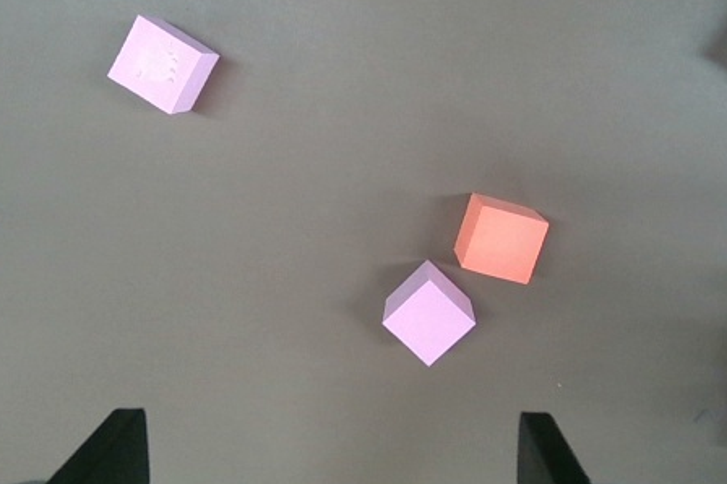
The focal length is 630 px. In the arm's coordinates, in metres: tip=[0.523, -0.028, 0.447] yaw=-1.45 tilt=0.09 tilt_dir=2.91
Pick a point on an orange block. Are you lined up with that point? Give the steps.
Orange block: at (502, 234)
Spot straight below the gripper: (375, 194)
Gap right in the image ≈ 0.112 m
Gap up in the image ≈ -0.029 m
Image right, in the arm's axes = (cos(yaw), sin(yaw)) = (cos(-1.45), sin(-1.45)) = (0.121, -0.993)
Image up, in the arm's axes = (-sin(yaw), cos(yaw)) = (0.993, 0.121)
Move = gap right × image right + gap up × image up = 0.112 × (0.121, -0.993) + (-0.029) × (0.993, 0.121) = (-0.015, -0.115) m
New position = tip + move = (0.523, -0.028) + (-0.015, -0.115) = (0.508, -0.143) m
Length of the move = √((-0.015)² + (-0.115)²) = 0.116 m
Lined up (within 0.02 m)? 0.116 ≥ 0.02, so no
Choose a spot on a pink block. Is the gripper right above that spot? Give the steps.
Pink block: at (166, 65)
Spot straight below the gripper: (375, 194)
Gap right in the image ≈ -0.173 m
Gap up in the image ≈ 0.123 m
Image right, in the arm's axes = (cos(yaw), sin(yaw)) = (cos(-1.45), sin(-1.45)) = (0.121, -0.993)
Image up, in the arm's axes = (-sin(yaw), cos(yaw)) = (0.993, 0.121)
Move = gap right × image right + gap up × image up = -0.173 × (0.121, -0.993) + 0.123 × (0.993, 0.121) = (0.101, 0.187) m
New position = tip + move = (0.523, -0.028) + (0.101, 0.187) = (0.624, 0.159) m
Length of the move = √(0.101² + 0.187²) = 0.213 m
Lined up (within 0.02 m)? 0.213 ≥ 0.02, so no
